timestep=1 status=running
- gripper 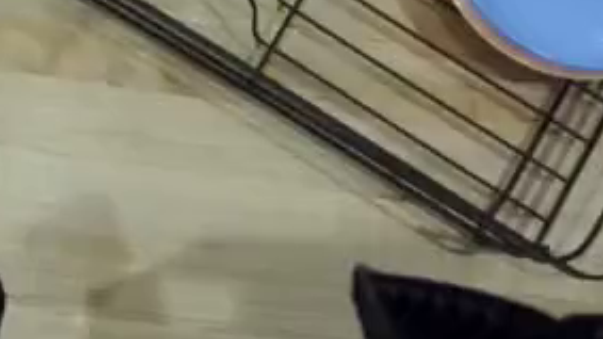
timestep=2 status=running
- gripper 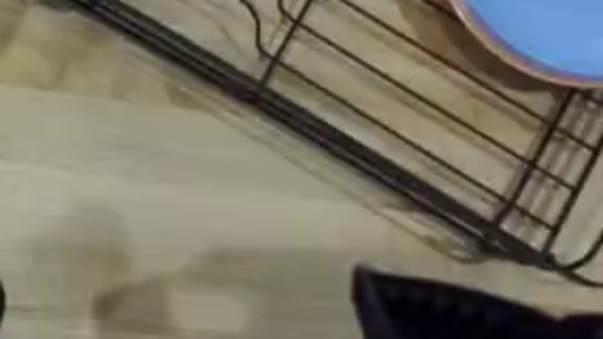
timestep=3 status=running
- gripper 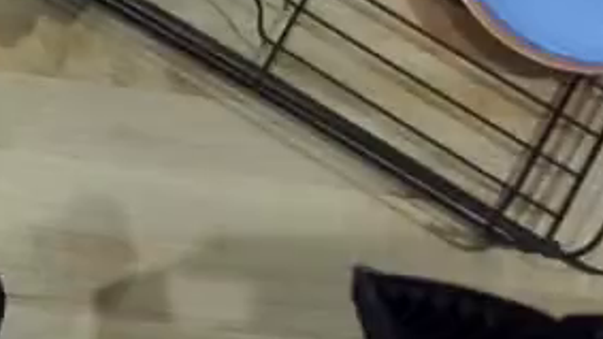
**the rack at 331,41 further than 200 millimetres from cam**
Yes.

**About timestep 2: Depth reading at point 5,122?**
450 millimetres.

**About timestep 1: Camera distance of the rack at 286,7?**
492 millimetres.

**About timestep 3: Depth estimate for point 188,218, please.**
460 millimetres.

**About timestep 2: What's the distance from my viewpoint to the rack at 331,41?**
495 millimetres.

